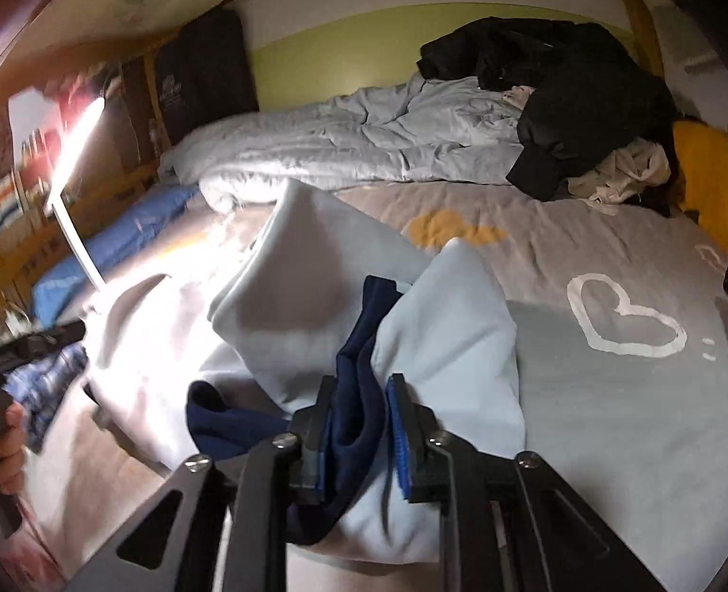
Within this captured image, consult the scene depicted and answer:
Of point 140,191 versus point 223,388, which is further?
point 140,191

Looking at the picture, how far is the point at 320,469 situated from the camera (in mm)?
70

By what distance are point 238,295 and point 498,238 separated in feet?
1.036

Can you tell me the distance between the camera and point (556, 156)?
1.239 feet

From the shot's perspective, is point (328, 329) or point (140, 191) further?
point (140, 191)

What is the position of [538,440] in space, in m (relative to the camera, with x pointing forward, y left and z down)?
(0.129, -0.099, 0.081)

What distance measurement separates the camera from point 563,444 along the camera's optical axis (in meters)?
0.122

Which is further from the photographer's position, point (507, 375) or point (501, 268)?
point (501, 268)

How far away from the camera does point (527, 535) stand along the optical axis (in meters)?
0.043

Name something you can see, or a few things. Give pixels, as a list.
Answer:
- sheet [627,416]

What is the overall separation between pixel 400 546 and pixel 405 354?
89 mm

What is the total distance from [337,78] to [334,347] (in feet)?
3.257

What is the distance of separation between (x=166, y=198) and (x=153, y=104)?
0.633 metres

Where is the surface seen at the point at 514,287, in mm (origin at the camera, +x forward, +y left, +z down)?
(248, -141, -9)

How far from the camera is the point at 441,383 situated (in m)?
0.131

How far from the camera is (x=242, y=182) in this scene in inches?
25.50

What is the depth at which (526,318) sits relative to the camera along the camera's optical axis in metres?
0.210

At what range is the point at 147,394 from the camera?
18.3 cm
